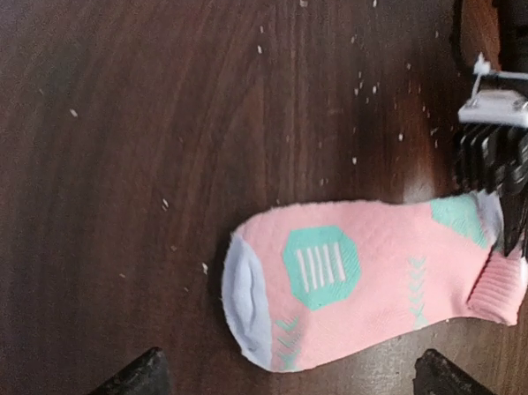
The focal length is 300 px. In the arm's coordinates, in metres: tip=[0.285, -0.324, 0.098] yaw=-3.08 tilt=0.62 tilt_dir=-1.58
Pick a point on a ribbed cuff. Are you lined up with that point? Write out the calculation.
Ribbed cuff: pixel (499, 291)
Where the gripper would land if lowered straight down: (288, 334)
Offset right in the image ≈ 0.143 m
Offset up in the image ≈ 0.015 m
Image right, in the arm's axes = (cos(yaw), sin(yaw)) = (cos(-3.08), sin(-3.08)) = (-0.998, -0.062)
Image up, in the arm's axes = (-sin(yaw), cos(yaw)) = (0.062, -0.998)
Move = offset right · image right + offset up · image up = 0.143 · (-0.998, -0.062) + 0.015 · (0.062, -0.998) = (-0.142, -0.024) m
Goal = tip + move = (0.285, -0.324) + (-0.142, -0.024) = (0.143, -0.348) m
Length of the move = √((-0.142)² + (-0.024)²) = 0.144 m
Lined up (within 0.02 m)? 0.144 ≥ 0.02, so no
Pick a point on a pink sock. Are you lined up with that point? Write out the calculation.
Pink sock: pixel (328, 279)
Where the gripper would land if lowered straight down: (288, 334)
Offset right in the image ≈ 0.024 m
Offset up in the image ≈ 0.030 m
Image right, in the arm's axes = (cos(yaw), sin(yaw)) = (cos(-3.08), sin(-3.08)) = (-0.998, -0.062)
Image up, in the arm's axes = (-sin(yaw), cos(yaw)) = (0.062, -0.998)
Move = offset right · image right + offset up · image up = 0.024 · (-0.998, -0.062) + 0.030 · (0.062, -0.998) = (-0.022, -0.031) m
Goal = tip + move = (0.285, -0.324) + (-0.022, -0.031) = (0.263, -0.355) m
Length of the move = √((-0.022)² + (-0.031)²) = 0.038 m
Lined up (within 0.02 m)? 0.038 ≥ 0.02, so no
